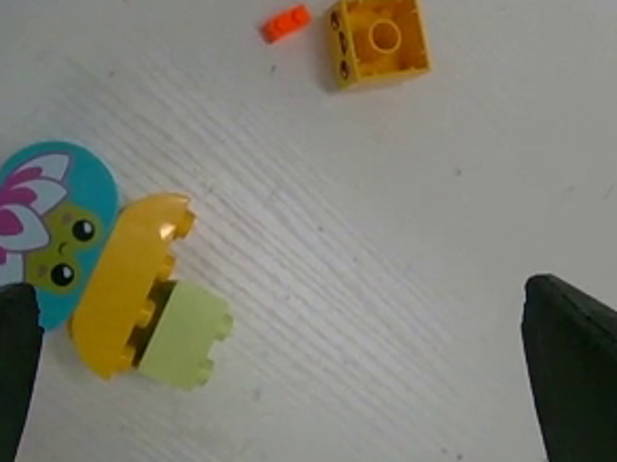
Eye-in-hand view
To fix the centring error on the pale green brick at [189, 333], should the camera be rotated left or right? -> left
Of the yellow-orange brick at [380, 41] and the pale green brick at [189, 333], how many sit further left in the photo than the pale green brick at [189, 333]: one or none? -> none
